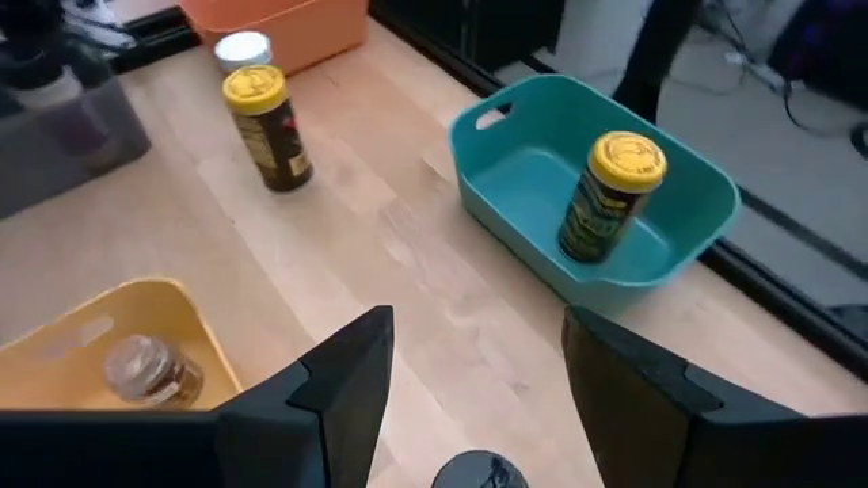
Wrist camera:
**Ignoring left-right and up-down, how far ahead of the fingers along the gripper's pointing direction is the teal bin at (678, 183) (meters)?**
Estimated 0.261 meters.

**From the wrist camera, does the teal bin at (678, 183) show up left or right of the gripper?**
Right for the teal bin at (678, 183).

